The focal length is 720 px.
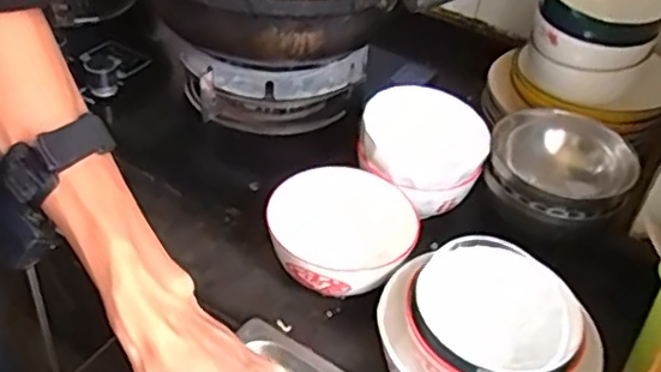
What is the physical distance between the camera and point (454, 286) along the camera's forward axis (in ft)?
2.049

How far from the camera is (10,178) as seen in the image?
41.6 cm

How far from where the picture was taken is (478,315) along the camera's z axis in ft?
2.013

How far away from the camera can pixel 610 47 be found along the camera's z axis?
0.788m

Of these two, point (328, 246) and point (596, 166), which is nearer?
point (328, 246)

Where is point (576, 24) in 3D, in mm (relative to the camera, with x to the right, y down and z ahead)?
(255, -169, 778)

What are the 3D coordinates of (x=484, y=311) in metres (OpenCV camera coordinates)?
(0.127, 0.105, 0.613)

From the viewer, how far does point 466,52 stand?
40.20 inches

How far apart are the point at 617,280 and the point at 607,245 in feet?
0.118

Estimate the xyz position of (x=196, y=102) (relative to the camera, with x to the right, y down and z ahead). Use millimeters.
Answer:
(-171, -105, 896)

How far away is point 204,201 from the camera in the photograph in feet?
2.511

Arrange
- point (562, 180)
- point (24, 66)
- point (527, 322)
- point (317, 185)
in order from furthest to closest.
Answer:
point (562, 180) > point (317, 185) > point (527, 322) > point (24, 66)

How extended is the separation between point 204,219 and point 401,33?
17.79 inches

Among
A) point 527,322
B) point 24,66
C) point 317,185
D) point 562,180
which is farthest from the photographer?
point 562,180

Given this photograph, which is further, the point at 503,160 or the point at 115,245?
the point at 503,160

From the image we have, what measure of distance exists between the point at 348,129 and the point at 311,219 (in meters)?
0.289

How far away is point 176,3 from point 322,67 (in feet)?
0.594

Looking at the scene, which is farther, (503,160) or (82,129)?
(503,160)

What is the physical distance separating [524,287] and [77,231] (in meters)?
0.369

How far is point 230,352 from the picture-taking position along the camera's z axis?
43.2 centimetres

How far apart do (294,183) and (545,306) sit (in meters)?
0.246

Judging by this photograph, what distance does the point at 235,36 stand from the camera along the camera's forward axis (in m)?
0.755

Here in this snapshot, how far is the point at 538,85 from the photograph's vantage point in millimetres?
838
